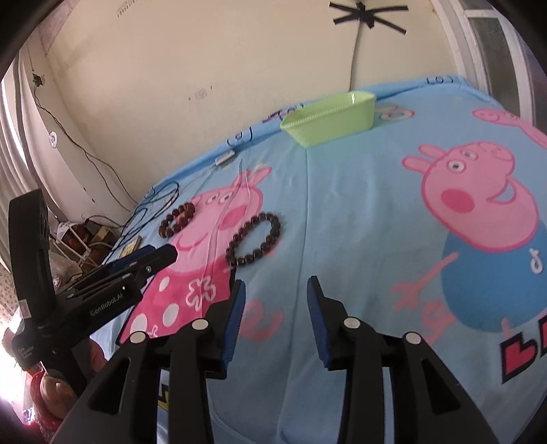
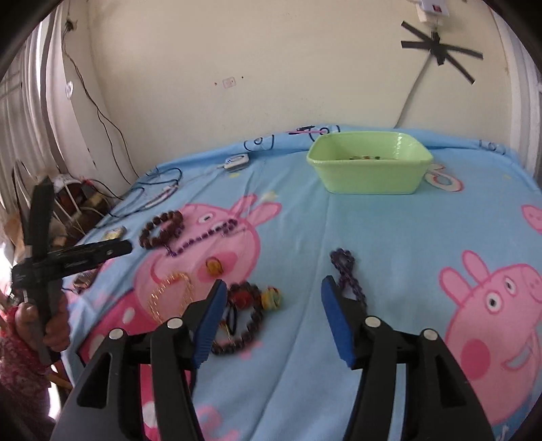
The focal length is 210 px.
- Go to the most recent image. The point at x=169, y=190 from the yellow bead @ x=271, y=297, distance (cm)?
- Approx. 44.4 cm
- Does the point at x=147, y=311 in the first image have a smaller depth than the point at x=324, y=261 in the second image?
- Nope
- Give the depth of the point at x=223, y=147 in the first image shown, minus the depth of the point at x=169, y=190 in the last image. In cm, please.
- 7.5 cm
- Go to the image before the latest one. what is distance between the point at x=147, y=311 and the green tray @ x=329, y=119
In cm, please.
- Approx. 38.2 cm
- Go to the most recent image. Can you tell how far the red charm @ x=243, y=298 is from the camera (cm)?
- Approx. 16.8 cm
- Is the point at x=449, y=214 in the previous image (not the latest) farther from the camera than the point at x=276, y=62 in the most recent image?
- Nope
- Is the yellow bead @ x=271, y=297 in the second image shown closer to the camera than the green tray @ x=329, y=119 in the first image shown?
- Yep
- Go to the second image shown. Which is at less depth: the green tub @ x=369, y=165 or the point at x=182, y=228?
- The green tub @ x=369, y=165
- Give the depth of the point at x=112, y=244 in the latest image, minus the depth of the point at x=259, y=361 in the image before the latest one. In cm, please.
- 7.4 cm
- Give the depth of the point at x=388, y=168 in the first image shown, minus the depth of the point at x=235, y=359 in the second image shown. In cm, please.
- 6.5 cm
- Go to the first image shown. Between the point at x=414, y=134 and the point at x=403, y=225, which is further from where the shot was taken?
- The point at x=414, y=134
